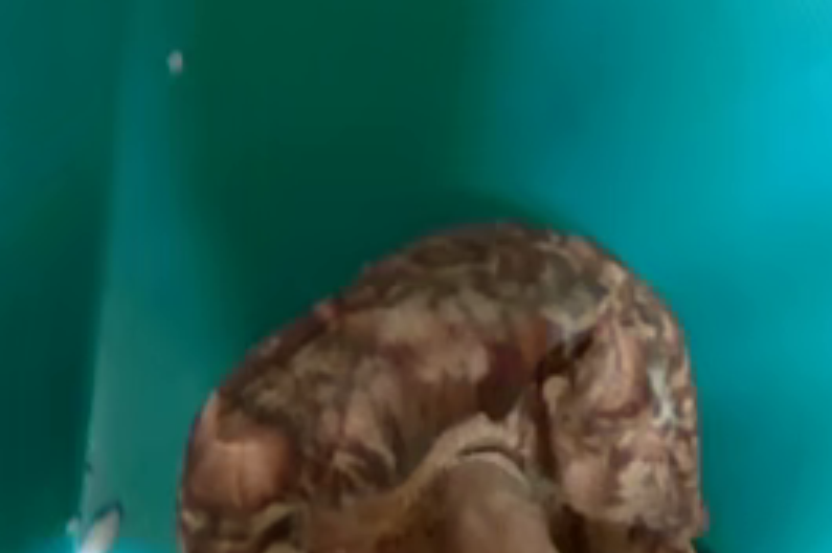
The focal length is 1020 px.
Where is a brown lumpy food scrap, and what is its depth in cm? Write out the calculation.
Position in the image: (444, 504)
Opposite edges: (180, 520), (704, 520)
Size in the image = 704 − 180 = 524 px
True size ≈ 4.0 cm
Distance from the camera = focal length × true size ÷ size in the image = 1020 × 4.0 ÷ 524 = 7.8 cm
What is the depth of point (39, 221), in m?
0.082
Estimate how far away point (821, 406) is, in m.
0.091
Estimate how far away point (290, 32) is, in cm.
7.9
